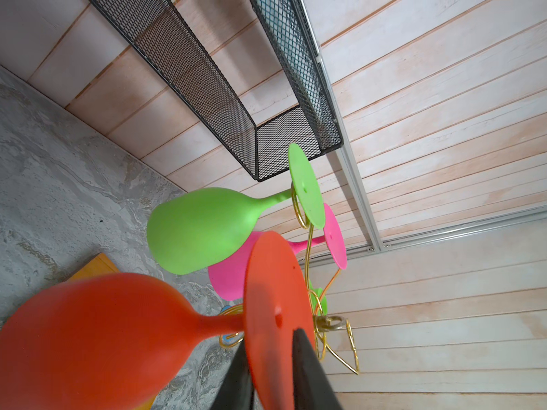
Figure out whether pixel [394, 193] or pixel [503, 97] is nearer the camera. pixel [503, 97]
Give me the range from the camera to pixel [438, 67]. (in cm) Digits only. 39.3
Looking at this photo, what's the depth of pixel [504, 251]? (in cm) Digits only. 75.7
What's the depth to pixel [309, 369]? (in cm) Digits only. 7.0
